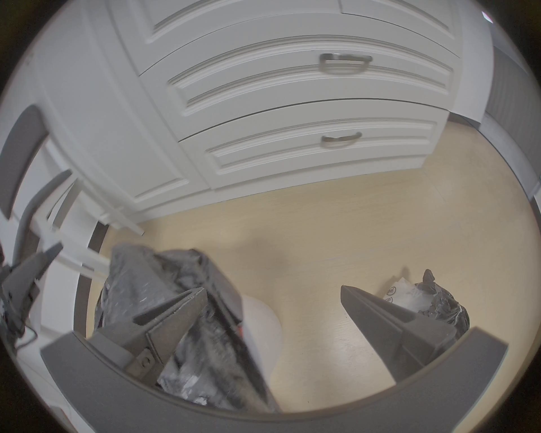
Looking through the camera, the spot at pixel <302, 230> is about three hundred ninety-seven millimetres away.
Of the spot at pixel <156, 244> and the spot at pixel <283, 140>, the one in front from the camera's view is the spot at pixel <283, 140>.
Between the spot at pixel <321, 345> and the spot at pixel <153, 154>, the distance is six hundred twenty-one millimetres.
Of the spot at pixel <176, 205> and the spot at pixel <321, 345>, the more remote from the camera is the spot at pixel <176, 205>.
